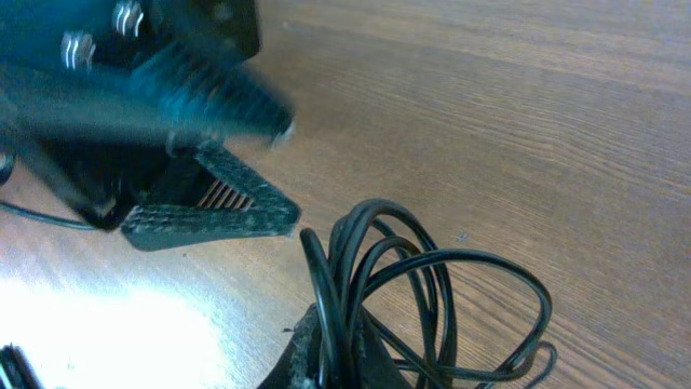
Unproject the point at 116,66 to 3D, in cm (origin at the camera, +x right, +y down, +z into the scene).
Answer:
(-6.4, -3.6, 9.7)

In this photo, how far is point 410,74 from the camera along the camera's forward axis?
43.2 cm

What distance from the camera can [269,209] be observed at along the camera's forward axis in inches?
6.39

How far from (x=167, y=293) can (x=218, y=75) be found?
0.368m

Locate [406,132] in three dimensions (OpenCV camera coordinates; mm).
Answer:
(72, -69, 394)

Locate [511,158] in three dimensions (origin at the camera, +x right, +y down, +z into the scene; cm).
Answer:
(16.4, -3.4, 34.0)

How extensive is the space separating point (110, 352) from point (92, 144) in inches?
14.26

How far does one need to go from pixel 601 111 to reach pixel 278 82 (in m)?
0.393

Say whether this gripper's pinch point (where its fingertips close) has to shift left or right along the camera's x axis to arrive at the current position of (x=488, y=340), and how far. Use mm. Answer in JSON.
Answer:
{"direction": "right", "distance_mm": 116}

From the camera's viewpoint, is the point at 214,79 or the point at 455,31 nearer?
the point at 214,79

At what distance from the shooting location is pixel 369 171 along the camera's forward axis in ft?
1.267

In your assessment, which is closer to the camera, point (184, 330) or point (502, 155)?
point (502, 155)

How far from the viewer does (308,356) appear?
65mm

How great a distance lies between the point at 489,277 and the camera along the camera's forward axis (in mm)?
298

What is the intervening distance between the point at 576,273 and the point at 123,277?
488mm

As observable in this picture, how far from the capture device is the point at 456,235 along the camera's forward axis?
1.062ft

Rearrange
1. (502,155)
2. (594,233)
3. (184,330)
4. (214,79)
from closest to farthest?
1. (214,79)
2. (594,233)
3. (502,155)
4. (184,330)

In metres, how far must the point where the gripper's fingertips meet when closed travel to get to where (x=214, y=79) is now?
0.081

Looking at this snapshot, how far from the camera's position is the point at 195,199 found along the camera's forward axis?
0.549 feet

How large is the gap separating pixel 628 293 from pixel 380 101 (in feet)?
0.992

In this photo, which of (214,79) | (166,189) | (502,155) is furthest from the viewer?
(502,155)

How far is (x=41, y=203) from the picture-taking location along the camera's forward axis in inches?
22.18

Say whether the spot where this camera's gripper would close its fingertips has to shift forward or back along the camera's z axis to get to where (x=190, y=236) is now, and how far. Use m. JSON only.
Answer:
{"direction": "forward", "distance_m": 0.063}

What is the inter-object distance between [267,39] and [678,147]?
0.534m

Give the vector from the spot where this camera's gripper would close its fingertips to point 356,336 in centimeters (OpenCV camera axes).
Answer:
(0.3, -0.5, -2.2)

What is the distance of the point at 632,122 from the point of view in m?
0.317

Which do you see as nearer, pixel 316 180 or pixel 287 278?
pixel 287 278
